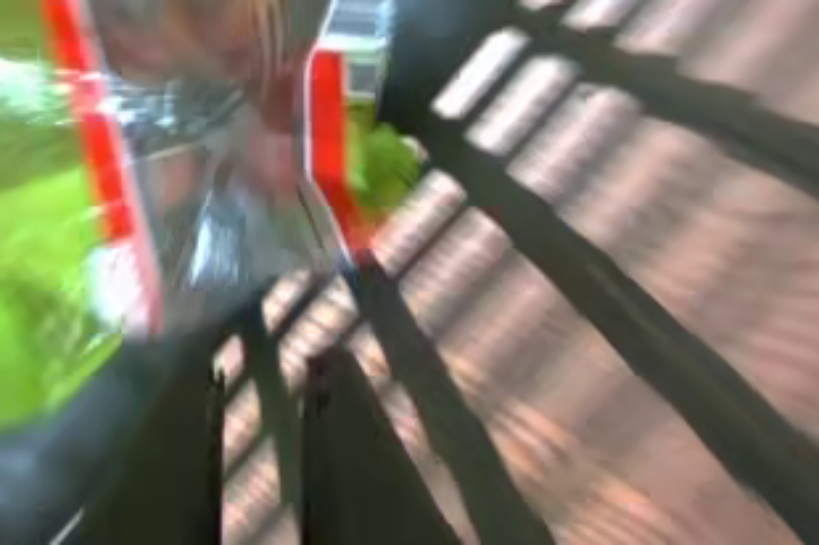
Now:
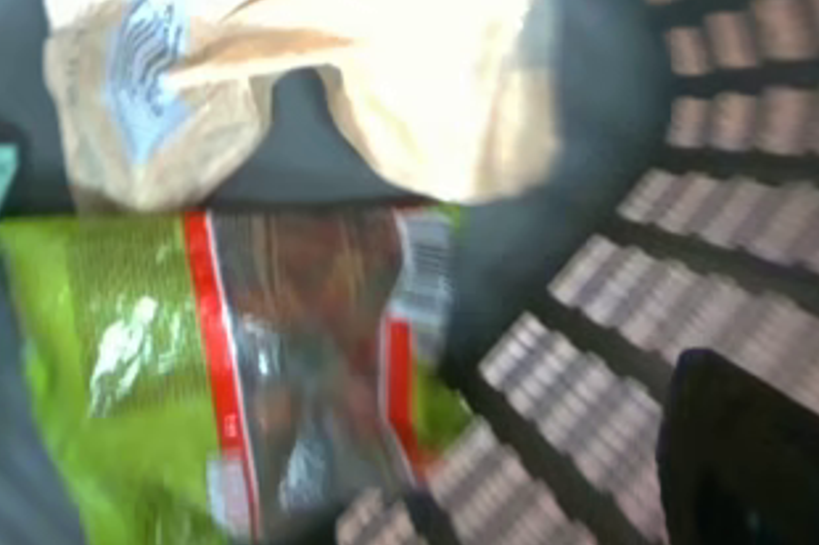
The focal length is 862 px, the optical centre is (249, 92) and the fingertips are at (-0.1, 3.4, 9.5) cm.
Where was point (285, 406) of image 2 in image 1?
[185, 172]
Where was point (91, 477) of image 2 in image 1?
out of view
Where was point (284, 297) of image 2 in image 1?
[170, 32]
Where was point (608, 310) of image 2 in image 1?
[604, 7]
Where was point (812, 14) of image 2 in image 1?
out of view
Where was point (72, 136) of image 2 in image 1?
out of view
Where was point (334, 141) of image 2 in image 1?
out of view
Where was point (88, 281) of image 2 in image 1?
out of view
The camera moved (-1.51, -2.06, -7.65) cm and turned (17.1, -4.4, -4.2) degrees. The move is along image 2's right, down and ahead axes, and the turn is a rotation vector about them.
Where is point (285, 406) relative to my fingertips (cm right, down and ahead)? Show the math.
Match in image 1: (185, 172)
Lens distortion: small
Without the rotation = (185, 172) rotated by (-17.1, 4.4, 4.2) degrees = (233, 444)
Shift in x = 233 − 285 = -52 px
Pixels from centre = 233 − 249 = -16 px
Depth = (focal length × move right − pixels from centre × move ahead) ÷ shift = (862 × (-1.51) − (-16) × (-7.65)) ÷ (-52) = (-1301.62 − 122.4) ÷ (-52) = -1424.02 ÷ (-52) = 27.4 cm
Right of the camera = (x − centre x) × depth ÷ focal length = (285 − 249) × 27.4 ÷ 862 = 1.1 cm
Down from the camera = (y − centre y) × depth ÷ focal length = (406 − 92) × 27.4 ÷ 862 = 10.0 cm
Offset = (right, down, depth) − fingertips = (1.1, 10.0, 27.4) − (-0.1, 3.4, 9.5) = (1.2, 6.6, 17.9) cm
Between the fingers? no
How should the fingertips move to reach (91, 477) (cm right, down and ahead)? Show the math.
Match in image 1: out of view, so can't triangulate
Estimated depth ≈ 27.8 cm
Right of the camera = (x − centre x) × depth ÷ focal length = (91 − 249) × 27.8 ÷ 862 = -5.1 cm
Down from the camera = (y − centre y) × depth ÷ focal length = (477 − 92) × 27.8 ÷ 862 = 12.4 cm
Offset = (right, down, depth) − fingertips = (-5.1, 12.4, 27.8) − (-0.1, 3.4, 9.5) = (-5.0, 9.0, 18.3) cm
Between the fingers? no
